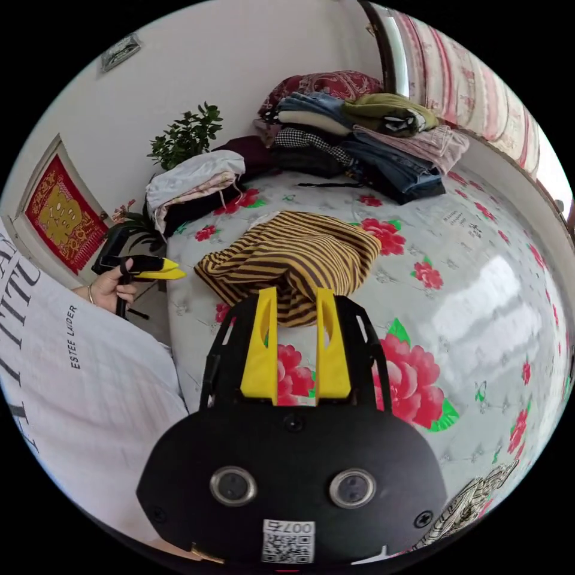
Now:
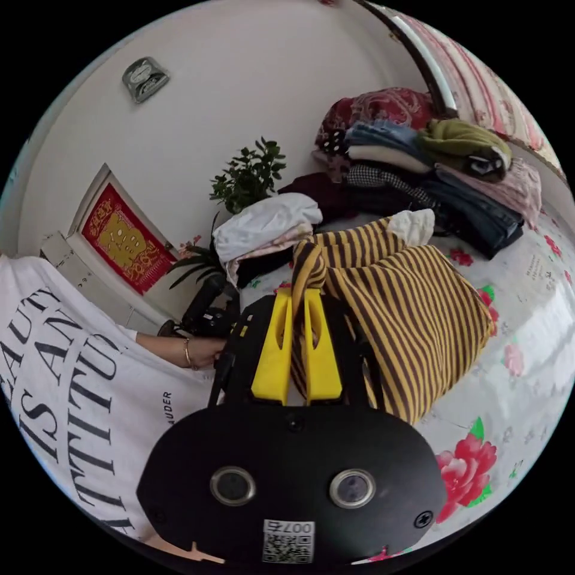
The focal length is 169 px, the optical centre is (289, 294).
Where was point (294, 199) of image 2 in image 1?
[223, 153]
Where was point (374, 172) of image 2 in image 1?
[298, 133]
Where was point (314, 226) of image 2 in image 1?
[237, 175]
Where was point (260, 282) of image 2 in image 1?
[186, 229]
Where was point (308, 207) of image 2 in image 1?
[234, 159]
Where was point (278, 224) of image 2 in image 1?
[204, 172]
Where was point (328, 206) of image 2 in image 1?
[254, 161]
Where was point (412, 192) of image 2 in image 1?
[332, 151]
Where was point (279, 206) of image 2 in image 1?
[208, 159]
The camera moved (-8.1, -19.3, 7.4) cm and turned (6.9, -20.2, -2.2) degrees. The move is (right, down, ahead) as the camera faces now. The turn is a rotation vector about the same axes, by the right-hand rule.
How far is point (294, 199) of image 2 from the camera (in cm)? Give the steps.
Match in image 1: (223, 153)
Lens distortion: too large to triangulate
Estimated depth ≈ 76.7 cm
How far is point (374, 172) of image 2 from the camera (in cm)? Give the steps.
Match in image 1: (298, 133)
Lens distortion: too large to triangulate
Estimated depth ≈ 64.1 cm
